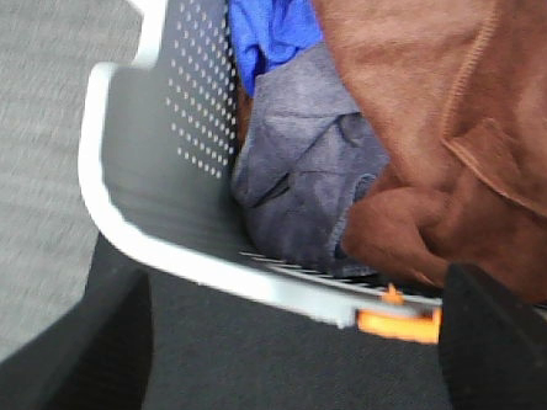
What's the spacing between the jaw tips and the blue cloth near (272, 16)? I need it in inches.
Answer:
11.1 inches in a straight line.
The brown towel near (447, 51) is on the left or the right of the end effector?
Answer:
My answer: right.
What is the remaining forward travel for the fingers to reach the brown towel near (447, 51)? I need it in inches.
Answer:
About 8.3 inches along the axis.
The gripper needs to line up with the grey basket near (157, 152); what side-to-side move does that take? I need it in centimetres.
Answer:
6.3 centimetres left, more or less.
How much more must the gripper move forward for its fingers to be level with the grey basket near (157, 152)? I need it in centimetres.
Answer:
Estimated 17.4 centimetres.
